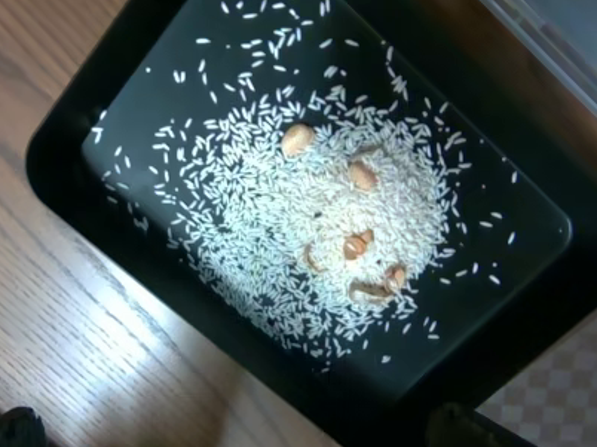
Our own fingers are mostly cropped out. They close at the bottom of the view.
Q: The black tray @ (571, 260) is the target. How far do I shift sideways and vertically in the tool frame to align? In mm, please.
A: Right by 188 mm, down by 45 mm
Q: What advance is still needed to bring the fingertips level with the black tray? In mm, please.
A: 168 mm
